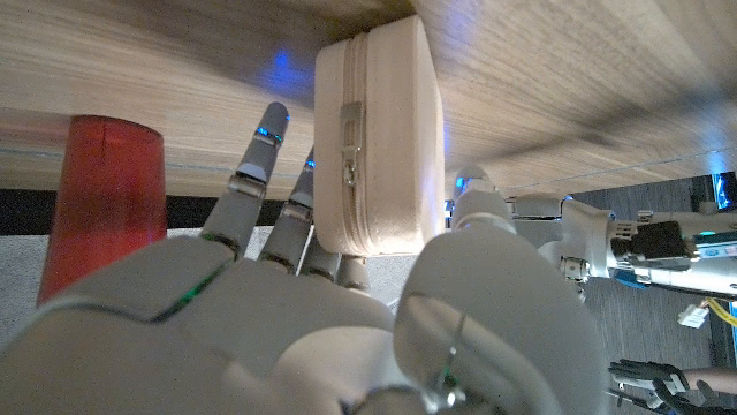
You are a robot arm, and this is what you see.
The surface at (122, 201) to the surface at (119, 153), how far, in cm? Around 3.5 centimeters, point to point.
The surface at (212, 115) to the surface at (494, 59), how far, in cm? Around 20.0 centimeters, point to point.
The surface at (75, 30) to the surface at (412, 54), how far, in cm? Around 15.5 centimeters, point to point.
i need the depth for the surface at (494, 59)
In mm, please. 144 millimeters from the camera.
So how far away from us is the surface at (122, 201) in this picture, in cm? Its depth is about 19.9 centimeters.
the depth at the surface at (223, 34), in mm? Roughly 122 millimeters.
